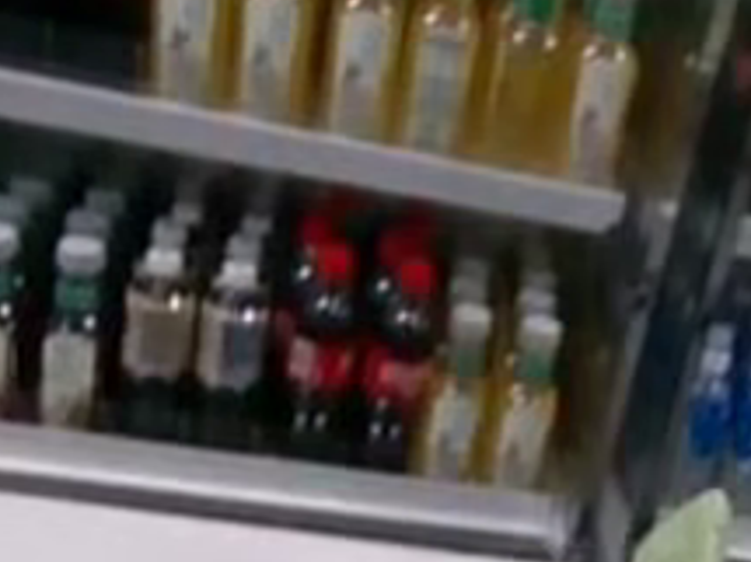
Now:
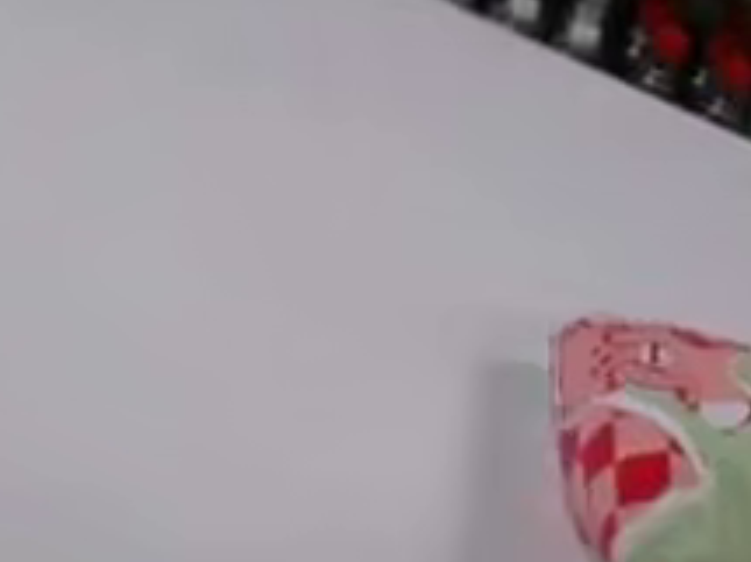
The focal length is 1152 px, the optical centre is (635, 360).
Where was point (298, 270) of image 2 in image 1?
out of view
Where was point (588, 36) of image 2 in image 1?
[245, 276]
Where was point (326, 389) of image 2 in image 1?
out of view
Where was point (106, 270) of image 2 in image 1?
out of view
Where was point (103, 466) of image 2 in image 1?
out of view
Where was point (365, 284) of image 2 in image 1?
out of view
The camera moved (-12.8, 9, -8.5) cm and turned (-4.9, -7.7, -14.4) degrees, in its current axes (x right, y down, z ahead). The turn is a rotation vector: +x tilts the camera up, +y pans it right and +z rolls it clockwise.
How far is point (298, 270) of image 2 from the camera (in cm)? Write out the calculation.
In image 1: out of view, so can't triangulate
Depth by eye ~ 28.7 cm
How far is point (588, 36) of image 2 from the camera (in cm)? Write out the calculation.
In image 1: (245, 276)
Lens distortion: small
Without the rotation = (245, 276) rotated by (4.9, 7.7, 14.4) degrees = (450, 108)
Disparity in x = 450 - 588 = -138 px
Pixels from centre = 450 - 635 = -185 px
Depth = (focal length * move right - pixels from centre * move ahead) / disparity = (1152 * (-12.8) - (-185) * (-8.5)) / (-138) = (-14745.6 - 1572.5) / (-138) = -16318.1 / (-138) = 118.2 cm
